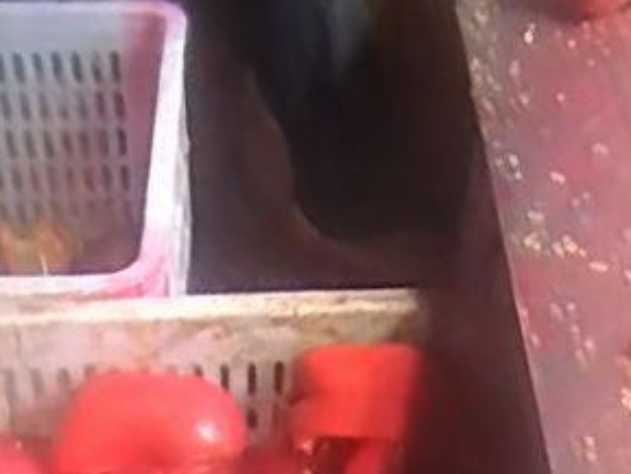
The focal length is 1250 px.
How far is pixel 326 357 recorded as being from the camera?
726mm

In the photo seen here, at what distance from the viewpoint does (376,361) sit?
2.330 feet

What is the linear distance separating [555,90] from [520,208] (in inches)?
5.30

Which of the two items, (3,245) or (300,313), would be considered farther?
(3,245)

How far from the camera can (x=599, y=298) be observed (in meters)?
0.66

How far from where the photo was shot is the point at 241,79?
114.9cm

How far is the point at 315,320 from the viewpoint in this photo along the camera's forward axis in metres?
0.74

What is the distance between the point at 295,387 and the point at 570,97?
258 millimetres

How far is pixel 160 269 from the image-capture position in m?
0.75

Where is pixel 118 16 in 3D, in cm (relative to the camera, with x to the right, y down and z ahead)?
(-15.7, -17.7, 98.4)

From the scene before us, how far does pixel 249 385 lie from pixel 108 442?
100 mm

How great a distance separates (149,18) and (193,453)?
41.5cm

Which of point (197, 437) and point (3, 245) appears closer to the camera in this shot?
point (197, 437)

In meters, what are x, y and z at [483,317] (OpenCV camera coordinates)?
(0.104, 0.050, 0.794)

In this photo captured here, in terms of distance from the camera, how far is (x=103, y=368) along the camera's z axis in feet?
2.45

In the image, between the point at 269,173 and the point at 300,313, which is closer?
the point at 300,313

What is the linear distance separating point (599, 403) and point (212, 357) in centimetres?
24.2

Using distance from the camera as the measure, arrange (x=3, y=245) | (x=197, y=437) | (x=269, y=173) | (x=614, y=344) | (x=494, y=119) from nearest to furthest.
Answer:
(x=614, y=344)
(x=197, y=437)
(x=494, y=119)
(x=3, y=245)
(x=269, y=173)

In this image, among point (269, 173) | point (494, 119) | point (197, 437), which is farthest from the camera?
point (269, 173)

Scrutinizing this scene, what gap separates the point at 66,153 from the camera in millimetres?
1080

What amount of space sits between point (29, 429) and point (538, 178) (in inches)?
13.53

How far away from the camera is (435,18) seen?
1.20 meters

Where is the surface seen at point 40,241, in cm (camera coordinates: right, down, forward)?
(-23.5, 0.4, 105.6)
